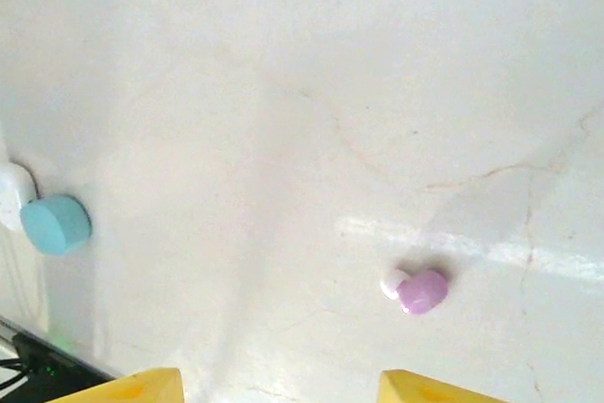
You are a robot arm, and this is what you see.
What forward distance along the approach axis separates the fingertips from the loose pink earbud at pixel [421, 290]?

89 mm.

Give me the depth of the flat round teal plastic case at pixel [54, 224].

325 mm.

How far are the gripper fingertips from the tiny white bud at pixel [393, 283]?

121 mm.

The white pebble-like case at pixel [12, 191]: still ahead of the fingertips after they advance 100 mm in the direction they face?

Yes.

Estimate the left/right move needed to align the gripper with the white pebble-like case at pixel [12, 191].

Left 204 mm.

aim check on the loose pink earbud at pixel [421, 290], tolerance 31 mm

No.

